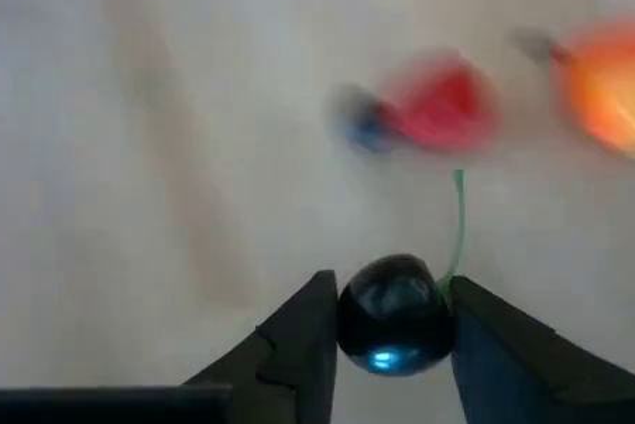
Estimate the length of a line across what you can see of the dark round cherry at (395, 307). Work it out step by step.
True size ≈ 2.5 cm
Edge pixels: (395, 255), (395, 375)
Size in pixels = 375 − 255 = 120 px
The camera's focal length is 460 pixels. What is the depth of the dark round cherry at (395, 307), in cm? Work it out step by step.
Depth = focal length × true size ÷ size in pixels = 460 × 2.5 ÷ 120 = 9.6 cm
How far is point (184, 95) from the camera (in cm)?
16.0
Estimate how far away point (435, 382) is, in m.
0.13
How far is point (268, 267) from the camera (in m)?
0.14
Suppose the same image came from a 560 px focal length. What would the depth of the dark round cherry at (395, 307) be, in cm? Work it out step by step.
Depth = focal length × true size ÷ size in pixels = 560 × 2.5 ÷ 120 = 11.7 cm
